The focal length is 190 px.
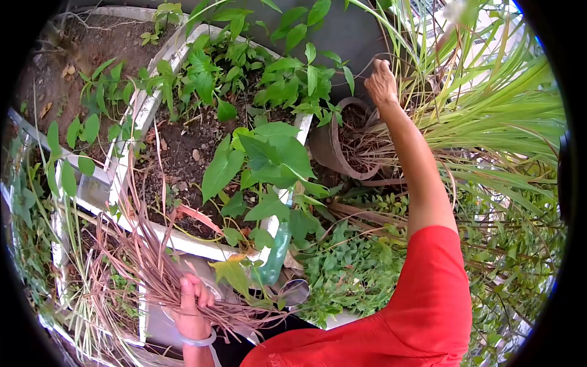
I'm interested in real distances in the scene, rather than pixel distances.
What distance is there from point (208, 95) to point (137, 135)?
8.50 inches

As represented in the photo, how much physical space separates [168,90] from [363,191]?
0.850 metres

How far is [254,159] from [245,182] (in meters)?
0.061

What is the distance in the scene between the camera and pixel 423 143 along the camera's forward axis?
24.3 cm

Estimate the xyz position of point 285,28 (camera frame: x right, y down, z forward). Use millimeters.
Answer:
(-4, -334, 318)

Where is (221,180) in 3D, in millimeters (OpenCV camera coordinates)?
(-105, 2, 291)

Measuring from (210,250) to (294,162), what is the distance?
294 millimetres

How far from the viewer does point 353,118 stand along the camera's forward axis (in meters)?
0.591

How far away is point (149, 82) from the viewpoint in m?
0.286

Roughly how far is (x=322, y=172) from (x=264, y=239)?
50.5 cm

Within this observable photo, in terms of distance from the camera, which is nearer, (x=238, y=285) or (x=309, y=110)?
(x=238, y=285)

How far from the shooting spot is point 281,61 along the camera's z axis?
0.924ft

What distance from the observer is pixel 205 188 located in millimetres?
290

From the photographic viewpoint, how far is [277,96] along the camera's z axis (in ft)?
1.138

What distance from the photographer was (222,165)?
1.023 feet

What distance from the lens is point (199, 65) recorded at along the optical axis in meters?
0.203

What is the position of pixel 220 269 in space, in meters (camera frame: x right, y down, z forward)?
(-0.135, 0.185, 0.334)

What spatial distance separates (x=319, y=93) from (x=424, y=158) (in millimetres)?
280

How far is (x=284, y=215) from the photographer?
0.278 meters

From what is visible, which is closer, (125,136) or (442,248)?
(442,248)

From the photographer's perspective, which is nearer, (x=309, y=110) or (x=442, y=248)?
(x=442, y=248)
